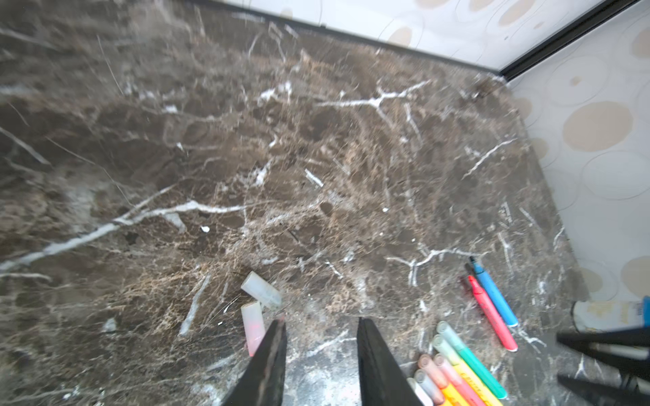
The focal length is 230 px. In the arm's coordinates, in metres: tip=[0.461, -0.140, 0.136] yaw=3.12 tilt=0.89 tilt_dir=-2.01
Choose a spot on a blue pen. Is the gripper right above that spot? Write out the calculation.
Blue pen: at (484, 278)
Going straight down, the gripper lands at: (263, 307)
Offset right in the picture ≈ 0.326 m
Offset up in the picture ≈ 0.024 m
Picture right, in the arm's axes = (cos(yaw), sin(yaw)) = (cos(3.12), sin(3.12)) = (-1.000, 0.022)
Picture up, in the arm's axes = (-sin(yaw), cos(yaw)) = (-0.022, -1.000)
Move = offset right · picture right + offset up · picture up = 0.326 · (-1.000, 0.022) + 0.024 · (-0.022, -1.000) = (-0.327, -0.017) m
New position = tip + move = (0.461, -0.140) + (-0.327, -0.017) = (0.134, -0.157) m
Length of the move = √((-0.327)² + (-0.017)²) = 0.327 m
Lined up (within 0.02 m)? 0.327 ≥ 0.02, so no
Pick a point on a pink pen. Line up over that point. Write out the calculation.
Pink pen: at (461, 385)
Going straight down, the gripper lands at: (263, 307)
Offset right in the picture ≈ 0.243 m
Offset up in the picture ≈ -0.091 m
Picture right, in the arm's axes = (cos(yaw), sin(yaw)) = (cos(3.12), sin(3.12)) = (-1.000, 0.022)
Picture up, in the arm's axes = (-sin(yaw), cos(yaw)) = (-0.022, -1.000)
Move = offset right · picture right + offset up · picture up = 0.243 · (-1.000, 0.022) + (-0.091) · (-0.022, -1.000) = (-0.241, 0.096) m
New position = tip + move = (0.461, -0.140) + (-0.241, 0.096) = (0.220, -0.044) m
Length of the move = √((-0.241)² + 0.096²) = 0.259 m
Lined up before moving (within 0.02 m)? 0.259 ≥ 0.02, so no
